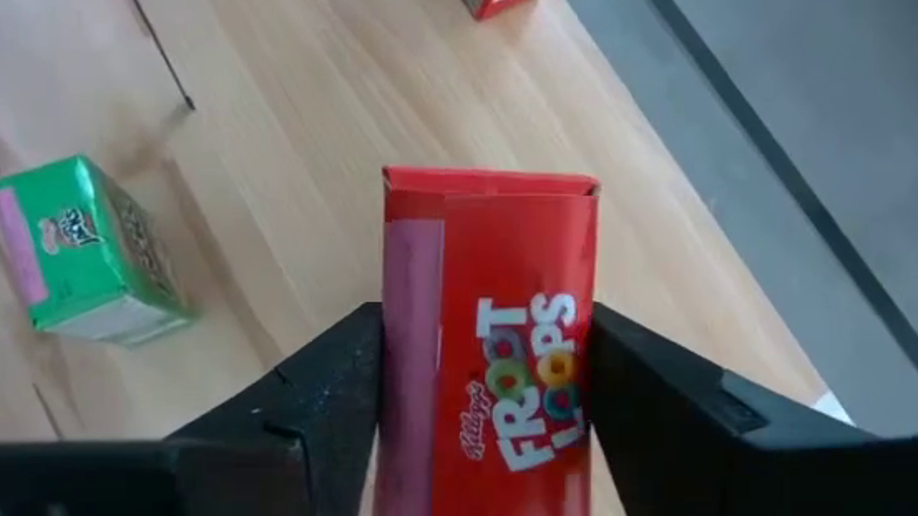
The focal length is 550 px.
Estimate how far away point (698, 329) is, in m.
0.256
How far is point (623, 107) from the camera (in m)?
0.283
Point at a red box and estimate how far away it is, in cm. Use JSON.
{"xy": [490, 231], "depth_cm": 9.2}
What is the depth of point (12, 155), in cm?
35.6
